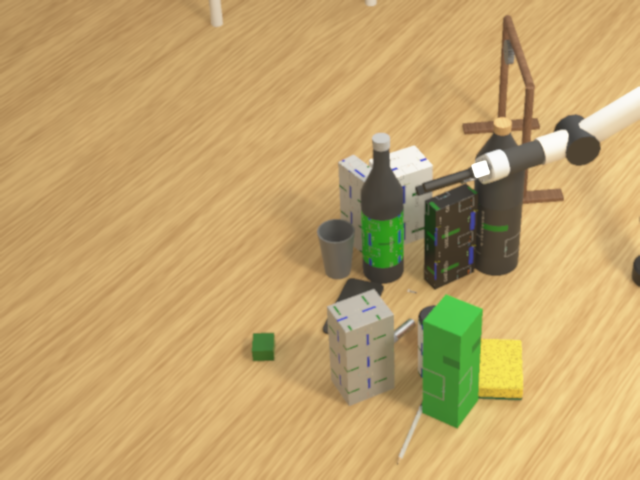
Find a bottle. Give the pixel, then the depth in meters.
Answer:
(499, 211), 2.188 meters

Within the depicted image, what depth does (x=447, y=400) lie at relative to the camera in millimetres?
1984

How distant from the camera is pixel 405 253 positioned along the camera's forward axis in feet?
7.699

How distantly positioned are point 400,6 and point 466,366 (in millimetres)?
1339

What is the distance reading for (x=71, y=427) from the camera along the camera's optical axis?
6.740ft

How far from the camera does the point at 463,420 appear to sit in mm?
2024

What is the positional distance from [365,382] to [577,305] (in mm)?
437

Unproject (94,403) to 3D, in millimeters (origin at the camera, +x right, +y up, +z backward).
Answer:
(-378, -274, -2093)

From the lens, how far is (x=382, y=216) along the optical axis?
2181mm

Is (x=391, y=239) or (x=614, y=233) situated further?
(x=614, y=233)

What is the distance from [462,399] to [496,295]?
12.55 inches

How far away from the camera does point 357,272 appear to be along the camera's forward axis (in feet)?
7.586

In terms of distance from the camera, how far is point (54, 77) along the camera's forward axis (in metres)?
2.871

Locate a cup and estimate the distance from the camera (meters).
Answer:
(336, 247), 2.237 meters

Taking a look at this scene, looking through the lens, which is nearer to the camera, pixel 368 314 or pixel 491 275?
pixel 368 314

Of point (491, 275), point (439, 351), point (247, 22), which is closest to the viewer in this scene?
point (439, 351)

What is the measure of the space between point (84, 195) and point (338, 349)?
77.0 centimetres

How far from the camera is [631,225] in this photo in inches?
93.62

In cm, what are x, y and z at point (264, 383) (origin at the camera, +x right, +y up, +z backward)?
(-9.4, -24.2, -211.0)
